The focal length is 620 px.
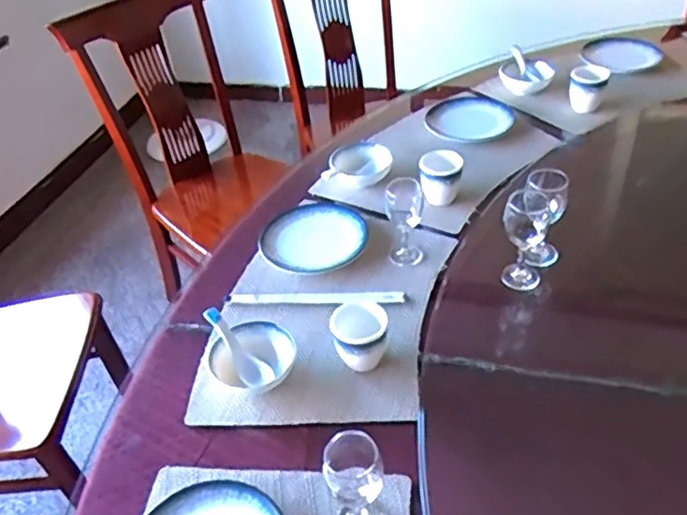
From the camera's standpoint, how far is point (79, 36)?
1612 mm

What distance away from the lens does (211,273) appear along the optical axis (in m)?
1.012

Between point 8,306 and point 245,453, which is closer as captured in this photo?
point 245,453

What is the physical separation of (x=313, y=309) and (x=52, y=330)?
930mm

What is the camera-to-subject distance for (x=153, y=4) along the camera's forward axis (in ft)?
5.623

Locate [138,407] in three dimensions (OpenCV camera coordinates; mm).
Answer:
(-271, 198, 823)

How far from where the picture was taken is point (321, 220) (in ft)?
3.525

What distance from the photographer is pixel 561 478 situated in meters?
0.811

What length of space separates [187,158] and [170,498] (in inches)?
54.32

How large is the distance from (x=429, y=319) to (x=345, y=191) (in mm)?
379

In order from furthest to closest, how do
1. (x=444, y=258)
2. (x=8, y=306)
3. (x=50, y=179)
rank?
(x=50, y=179)
(x=8, y=306)
(x=444, y=258)

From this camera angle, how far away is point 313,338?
0.903 m

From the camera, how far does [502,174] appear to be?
3.794 feet

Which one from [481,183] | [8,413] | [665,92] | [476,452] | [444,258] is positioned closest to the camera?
[476,452]

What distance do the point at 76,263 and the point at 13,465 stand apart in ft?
2.707

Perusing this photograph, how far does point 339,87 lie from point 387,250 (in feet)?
4.295

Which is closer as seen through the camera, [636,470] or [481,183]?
[636,470]

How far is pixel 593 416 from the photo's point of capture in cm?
83.3

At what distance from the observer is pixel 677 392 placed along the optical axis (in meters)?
0.772

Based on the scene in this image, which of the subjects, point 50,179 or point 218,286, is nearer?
point 218,286

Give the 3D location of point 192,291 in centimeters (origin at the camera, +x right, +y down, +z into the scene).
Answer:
(-24.2, 5.5, 100.2)

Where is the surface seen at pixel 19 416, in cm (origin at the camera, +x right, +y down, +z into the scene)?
(-88.2, 43.2, 170.0)

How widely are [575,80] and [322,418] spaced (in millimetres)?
892
